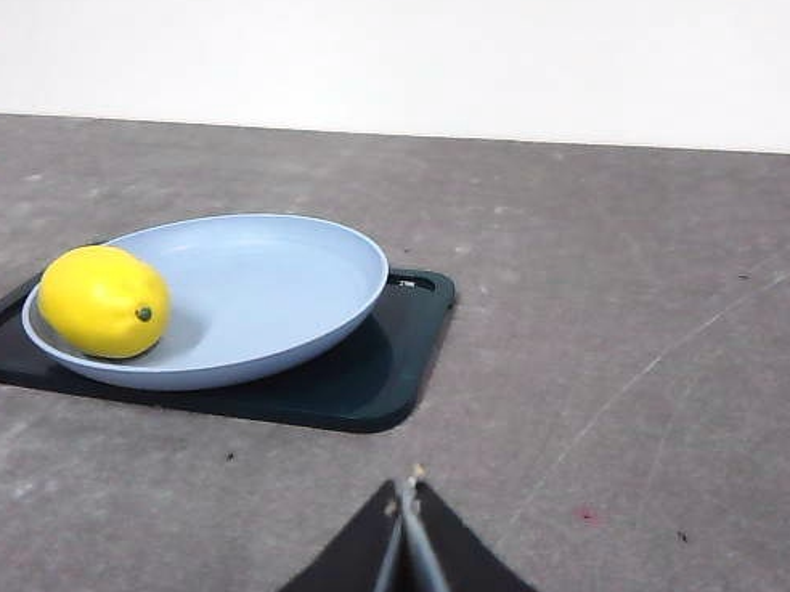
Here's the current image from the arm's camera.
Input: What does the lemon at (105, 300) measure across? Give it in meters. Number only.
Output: 0.065
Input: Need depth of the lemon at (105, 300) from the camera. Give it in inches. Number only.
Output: 13.9
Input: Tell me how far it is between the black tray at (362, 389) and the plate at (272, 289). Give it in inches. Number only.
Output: 4.7
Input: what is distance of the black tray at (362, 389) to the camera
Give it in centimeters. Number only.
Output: 36.5
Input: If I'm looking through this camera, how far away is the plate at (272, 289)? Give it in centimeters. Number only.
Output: 45.1
